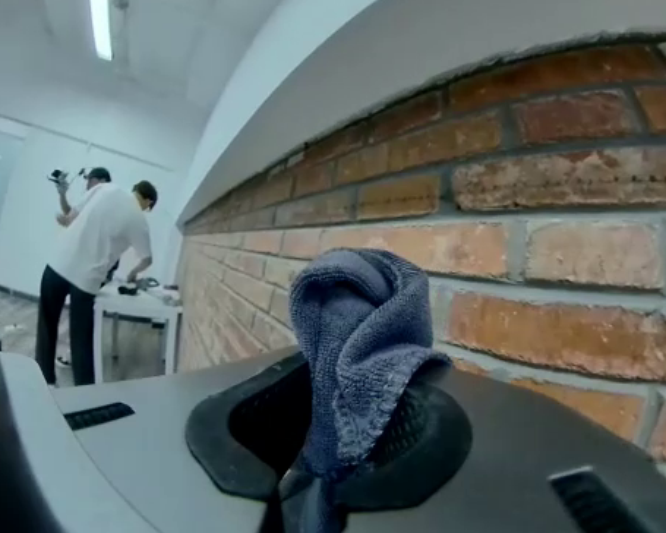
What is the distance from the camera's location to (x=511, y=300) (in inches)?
5.64

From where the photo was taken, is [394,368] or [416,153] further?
[416,153]

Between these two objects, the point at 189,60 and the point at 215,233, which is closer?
the point at 215,233

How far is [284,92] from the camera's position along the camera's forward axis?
0.220 metres

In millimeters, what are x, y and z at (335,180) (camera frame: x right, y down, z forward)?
(5, -131, 323)

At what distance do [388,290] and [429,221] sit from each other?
13.9 centimetres

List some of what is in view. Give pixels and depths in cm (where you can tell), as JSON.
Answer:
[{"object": "cloth", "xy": [360, 333], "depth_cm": 8.6}, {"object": "person", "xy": [98, 262]}]

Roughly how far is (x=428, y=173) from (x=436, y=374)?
20.0cm

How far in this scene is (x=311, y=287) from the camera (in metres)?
0.097

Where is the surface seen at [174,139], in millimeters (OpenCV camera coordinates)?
(-2273, -1737, 2439)

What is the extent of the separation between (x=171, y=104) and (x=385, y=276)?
398.3 centimetres

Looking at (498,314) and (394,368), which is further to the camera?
(498,314)

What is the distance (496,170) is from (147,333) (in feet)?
11.199

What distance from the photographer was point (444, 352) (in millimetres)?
178

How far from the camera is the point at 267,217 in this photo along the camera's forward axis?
1.637 ft

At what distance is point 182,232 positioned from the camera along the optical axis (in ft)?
8.689

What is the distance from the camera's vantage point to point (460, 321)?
0.172m

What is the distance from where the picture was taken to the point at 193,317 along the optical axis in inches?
39.84
